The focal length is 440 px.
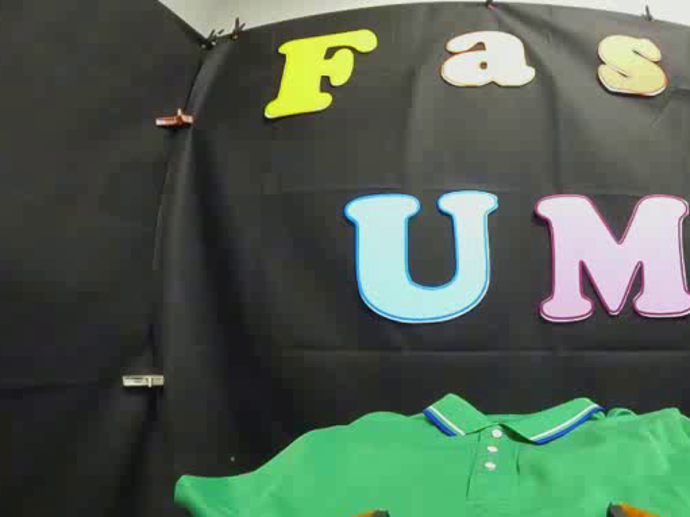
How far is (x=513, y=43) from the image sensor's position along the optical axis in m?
1.057

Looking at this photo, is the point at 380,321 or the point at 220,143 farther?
the point at 220,143

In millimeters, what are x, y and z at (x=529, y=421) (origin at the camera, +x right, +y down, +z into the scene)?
(177, 186, 381)

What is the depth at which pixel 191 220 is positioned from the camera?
1072 millimetres

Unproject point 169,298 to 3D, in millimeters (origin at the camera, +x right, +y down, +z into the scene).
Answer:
(-429, 88, 1008)

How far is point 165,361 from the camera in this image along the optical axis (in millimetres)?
977

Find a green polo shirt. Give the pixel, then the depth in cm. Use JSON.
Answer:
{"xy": [502, 481], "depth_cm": 26.4}

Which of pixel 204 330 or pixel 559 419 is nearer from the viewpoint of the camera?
pixel 559 419

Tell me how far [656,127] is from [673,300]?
0.531 meters

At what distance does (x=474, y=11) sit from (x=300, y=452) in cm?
136.5

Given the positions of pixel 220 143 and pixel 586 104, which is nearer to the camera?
pixel 586 104

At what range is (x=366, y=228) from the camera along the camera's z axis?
1.005 m

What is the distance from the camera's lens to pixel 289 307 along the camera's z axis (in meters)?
1.018

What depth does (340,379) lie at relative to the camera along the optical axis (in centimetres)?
95.6

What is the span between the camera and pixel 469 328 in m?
0.907

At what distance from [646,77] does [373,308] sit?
1.029m

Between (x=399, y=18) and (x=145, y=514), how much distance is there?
1.632 metres

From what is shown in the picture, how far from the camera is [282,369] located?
0.996m
